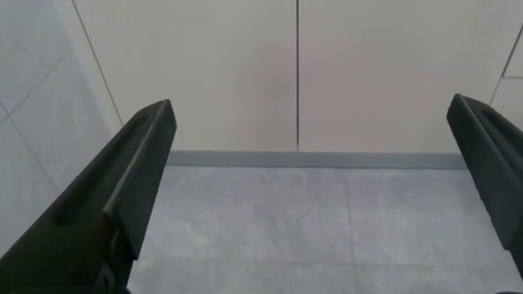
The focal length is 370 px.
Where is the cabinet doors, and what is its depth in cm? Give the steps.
Location: (400, 19)
Opposite edges: (300, 35), (516, 35)
Size in the image = 516 - 300 = 216 px
Actual size ~ 41.1 cm
Distance = focal length * actual size / size in the image = 370 * 41.1 / 216 = 70.4 cm
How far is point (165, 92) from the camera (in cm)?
81.2
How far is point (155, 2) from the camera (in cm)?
67.8
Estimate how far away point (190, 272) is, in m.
0.812
